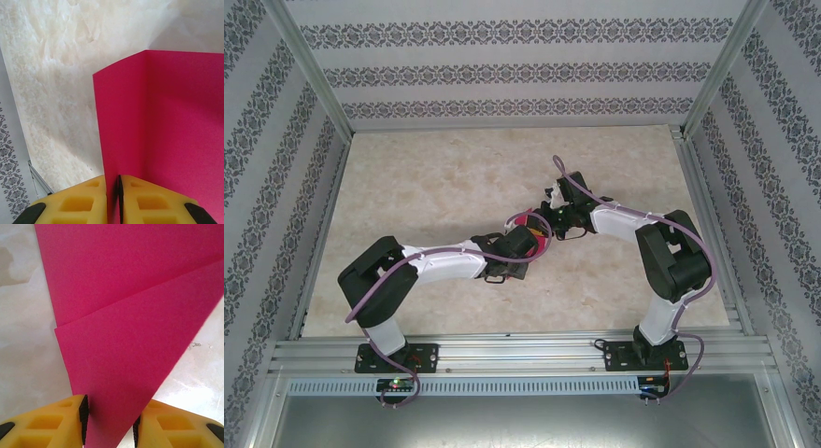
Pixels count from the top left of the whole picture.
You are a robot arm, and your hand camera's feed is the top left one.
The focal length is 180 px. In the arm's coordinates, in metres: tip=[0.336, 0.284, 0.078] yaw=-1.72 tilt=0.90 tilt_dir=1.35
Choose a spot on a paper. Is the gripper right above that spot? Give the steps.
Paper: pixel (175, 140)
Where the gripper would land: (182, 143)
Error right in the picture ≈ -0.005 m
Error up in the picture ≈ 0.000 m
Picture right, in the arm's axes = (cos(yaw), sin(yaw)) = (cos(-1.72), sin(-1.72)) = (-0.149, -0.989)
Picture up, in the arm's axes = (-sin(yaw), cos(yaw)) = (0.989, -0.149)
Move = error right × picture right + error up × picture up = -0.005 × (-0.149, -0.989) + 0.000 × (0.989, -0.149) = (0.001, 0.005) m
Goal = tip + move = (0.336, 0.284) + (0.001, 0.005) = (0.337, 0.289) m
Length of the move = √(0.001² + 0.005²) = 0.005 m
Lined up (within 0.02 m)? 0.005 < 0.02, so yes
